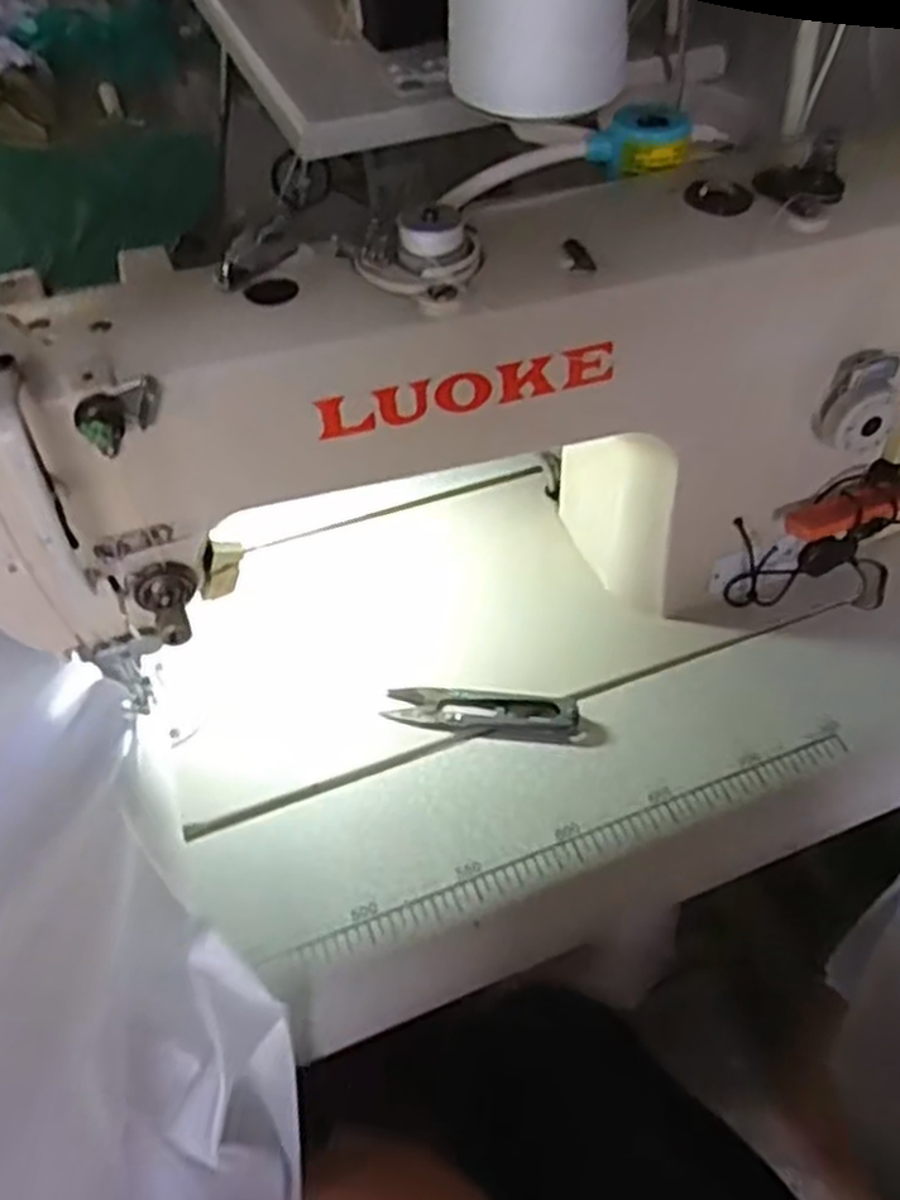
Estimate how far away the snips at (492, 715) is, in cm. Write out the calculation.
Edge pixels: (385, 710), (581, 721)
Actual span ≈ 10.3 cm
Span in pixels = √((581 − 385)² + (721 − 710)²) = 196 px
Focal length ≈ 960 px
Distance from the camera = focal length × actual span / span in pixels = 960 × 10.3 / 196 = 50.4 cm
